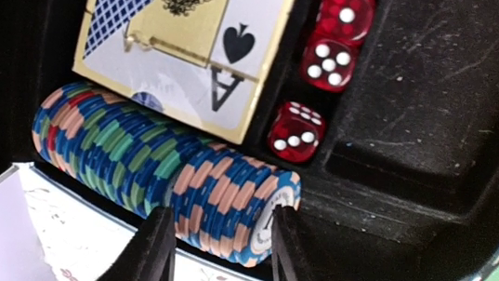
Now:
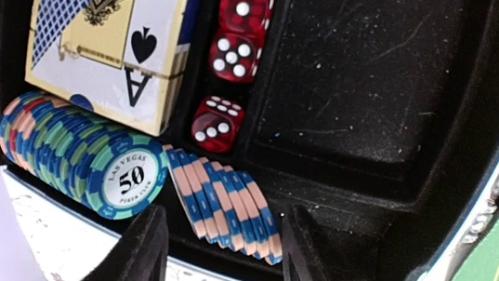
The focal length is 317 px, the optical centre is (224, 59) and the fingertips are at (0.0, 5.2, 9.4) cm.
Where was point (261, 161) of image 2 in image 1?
[336, 172]
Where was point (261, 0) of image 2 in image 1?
[366, 8]
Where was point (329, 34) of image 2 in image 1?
[413, 48]
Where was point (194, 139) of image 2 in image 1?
[273, 147]
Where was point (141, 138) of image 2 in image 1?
[212, 143]
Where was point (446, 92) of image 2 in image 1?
out of view
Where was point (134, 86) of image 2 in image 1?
[220, 89]
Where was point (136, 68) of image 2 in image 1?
[225, 69]
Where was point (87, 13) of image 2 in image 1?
[168, 0]
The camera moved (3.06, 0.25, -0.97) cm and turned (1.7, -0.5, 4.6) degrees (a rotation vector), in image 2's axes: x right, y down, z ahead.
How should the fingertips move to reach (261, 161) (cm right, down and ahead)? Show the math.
Same point in image 1: (336, 172)
Lens distortion: too large to triangulate
Depth by eye: about 11.1 cm
Right of the camera: about 1.4 cm
Down from the camera: about 3.7 cm
Offset = (right, down, depth) - fingertips = (1.4, 3.7, 11.1) - (0.0, 5.2, 9.4) = (1.4, -1.5, 1.7) cm
Would closing now pinch that exact spot? no
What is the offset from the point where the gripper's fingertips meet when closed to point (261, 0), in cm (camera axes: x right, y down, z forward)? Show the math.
Same point in image 1: (366, 8)
Lens distortion: too large to triangulate
Depth by eye: about 9.8 cm
Right of the camera = (x - centre x) * depth / focal length = (261 - 224) * 9.8 / 317 = 1.1 cm
Down from the camera = (y - centre y) * depth / focal length = (0 - 59) * 9.8 / 317 = -1.8 cm
Offset = (right, down, depth) - fingertips = (1.1, -1.8, 9.8) - (0.0, 5.2, 9.4) = (1.1, -7.0, 0.4) cm
Would closing now pinch that exact spot? no
